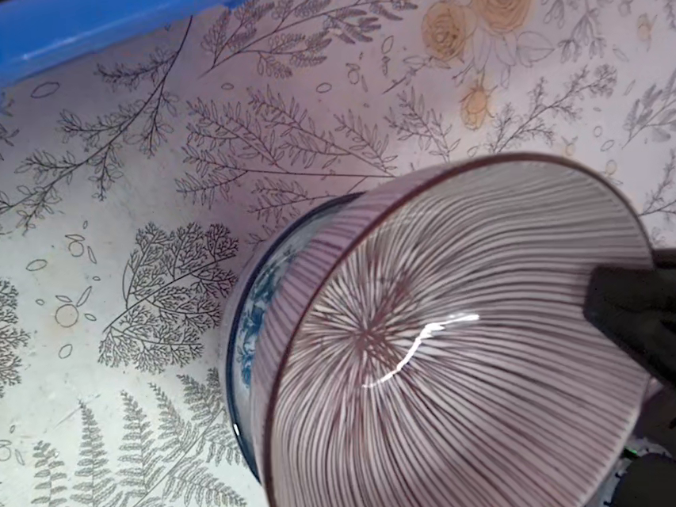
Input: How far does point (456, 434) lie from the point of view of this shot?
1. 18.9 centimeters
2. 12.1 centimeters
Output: 1
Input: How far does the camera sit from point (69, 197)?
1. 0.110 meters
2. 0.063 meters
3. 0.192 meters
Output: 3
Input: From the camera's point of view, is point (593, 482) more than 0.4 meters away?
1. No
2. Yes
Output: 1
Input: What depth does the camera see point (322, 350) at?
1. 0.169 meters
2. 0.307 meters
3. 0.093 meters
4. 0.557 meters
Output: 1
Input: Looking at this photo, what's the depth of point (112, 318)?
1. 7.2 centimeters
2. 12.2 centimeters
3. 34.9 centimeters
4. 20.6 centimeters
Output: 4
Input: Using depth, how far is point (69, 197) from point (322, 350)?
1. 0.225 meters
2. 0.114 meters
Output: 2
